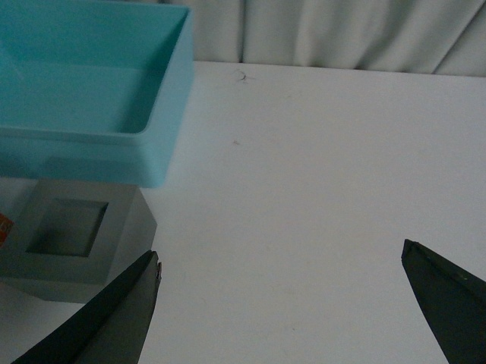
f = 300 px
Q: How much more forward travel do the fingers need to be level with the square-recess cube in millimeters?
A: Close to 113 mm.
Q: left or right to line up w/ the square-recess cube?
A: For the square-recess cube, it's left.
